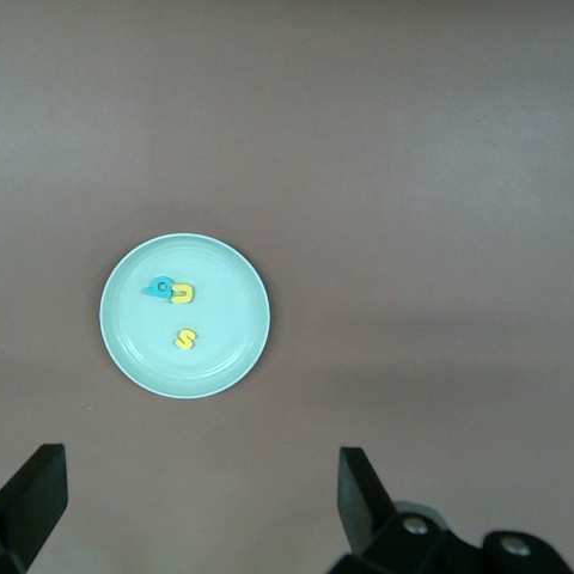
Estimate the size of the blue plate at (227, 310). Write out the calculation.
Actual size ≈ 19.8 cm
Opposite edges: (101, 315), (269, 315)
Apparent size = 269 - 101 = 168 px
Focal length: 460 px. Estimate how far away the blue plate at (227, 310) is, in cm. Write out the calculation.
Distance = focal length · actual size / apparent size = 460 · 19.8 / 168 = 54.2 cm
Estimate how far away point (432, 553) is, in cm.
9.6
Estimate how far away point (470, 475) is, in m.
0.611
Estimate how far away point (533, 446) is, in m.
0.604
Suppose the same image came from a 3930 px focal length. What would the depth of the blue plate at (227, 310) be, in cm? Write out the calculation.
Distance = focal length · actual size / apparent size = 3930 · 19.8 / 168 = 463.2 cm
